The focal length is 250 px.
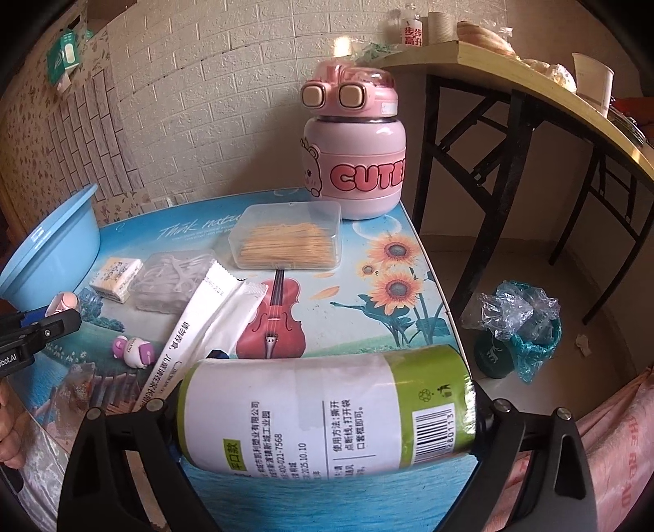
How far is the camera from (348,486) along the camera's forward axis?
91mm

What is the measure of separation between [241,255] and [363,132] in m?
0.148

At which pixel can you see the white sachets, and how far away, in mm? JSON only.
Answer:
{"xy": [204, 327], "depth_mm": 150}

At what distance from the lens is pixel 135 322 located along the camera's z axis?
16.8 cm

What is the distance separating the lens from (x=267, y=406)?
0.069 metres

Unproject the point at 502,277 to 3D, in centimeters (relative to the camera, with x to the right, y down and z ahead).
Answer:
(75.6, -1.5, 89.1)

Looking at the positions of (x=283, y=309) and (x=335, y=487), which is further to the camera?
(x=283, y=309)

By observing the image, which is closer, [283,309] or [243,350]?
[243,350]

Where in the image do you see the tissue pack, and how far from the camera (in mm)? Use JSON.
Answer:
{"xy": [115, 278], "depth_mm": 179}

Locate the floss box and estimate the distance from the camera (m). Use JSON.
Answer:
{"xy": [171, 278], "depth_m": 0.175}

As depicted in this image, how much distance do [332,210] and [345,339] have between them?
115mm

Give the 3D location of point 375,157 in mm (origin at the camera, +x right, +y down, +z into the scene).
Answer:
(41, -107, 196)

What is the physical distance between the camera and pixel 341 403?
2.75 inches

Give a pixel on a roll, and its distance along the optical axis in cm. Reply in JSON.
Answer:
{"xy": [327, 412], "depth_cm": 6.8}

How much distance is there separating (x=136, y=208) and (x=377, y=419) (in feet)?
4.046

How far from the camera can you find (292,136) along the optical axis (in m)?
0.695

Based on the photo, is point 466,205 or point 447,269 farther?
point 447,269

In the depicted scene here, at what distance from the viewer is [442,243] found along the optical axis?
3.211 ft

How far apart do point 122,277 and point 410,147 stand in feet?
2.719

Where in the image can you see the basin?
(53,262)

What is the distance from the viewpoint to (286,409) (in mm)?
69

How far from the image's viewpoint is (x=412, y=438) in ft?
0.206
